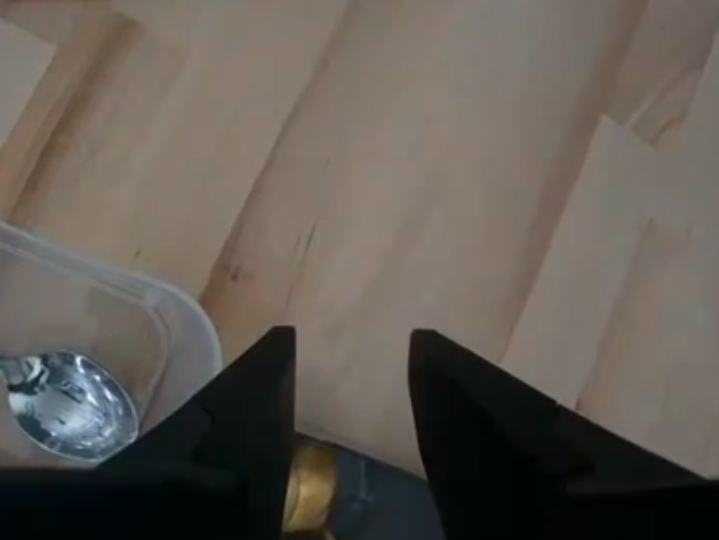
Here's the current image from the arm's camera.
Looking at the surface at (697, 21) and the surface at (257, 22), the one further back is the surface at (697, 21).
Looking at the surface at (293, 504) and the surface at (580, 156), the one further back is the surface at (580, 156).
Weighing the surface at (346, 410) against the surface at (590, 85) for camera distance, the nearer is the surface at (346, 410).
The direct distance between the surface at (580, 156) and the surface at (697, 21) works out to 110 mm.
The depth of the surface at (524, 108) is 294 mm.
